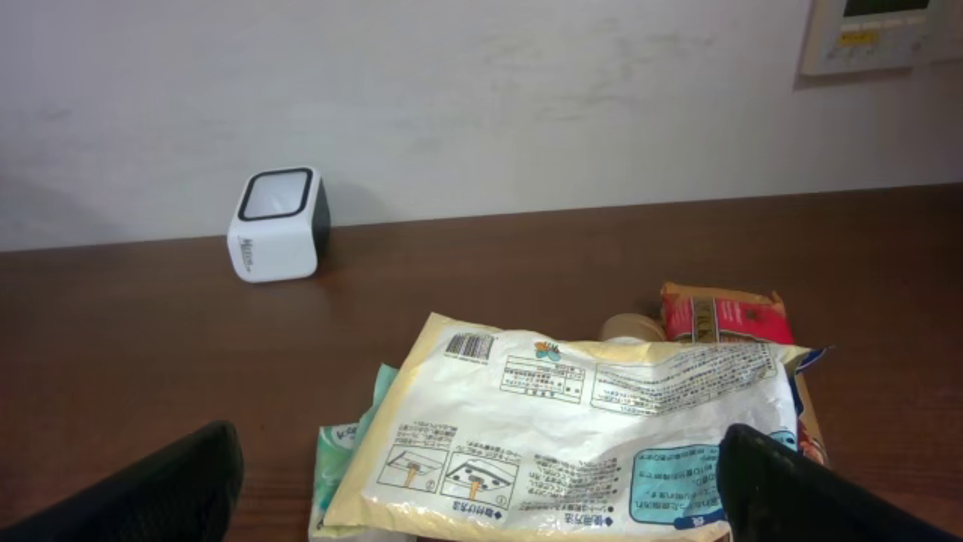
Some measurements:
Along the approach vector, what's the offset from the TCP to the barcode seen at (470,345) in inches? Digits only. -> 6.1
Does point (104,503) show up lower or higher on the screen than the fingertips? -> lower
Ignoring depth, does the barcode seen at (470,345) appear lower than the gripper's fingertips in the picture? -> no
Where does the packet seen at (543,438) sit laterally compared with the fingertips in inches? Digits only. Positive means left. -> -1.1
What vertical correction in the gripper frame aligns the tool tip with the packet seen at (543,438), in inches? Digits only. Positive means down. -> 3.5
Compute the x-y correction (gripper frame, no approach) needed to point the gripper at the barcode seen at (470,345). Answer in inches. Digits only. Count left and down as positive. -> 0.2, 3.1
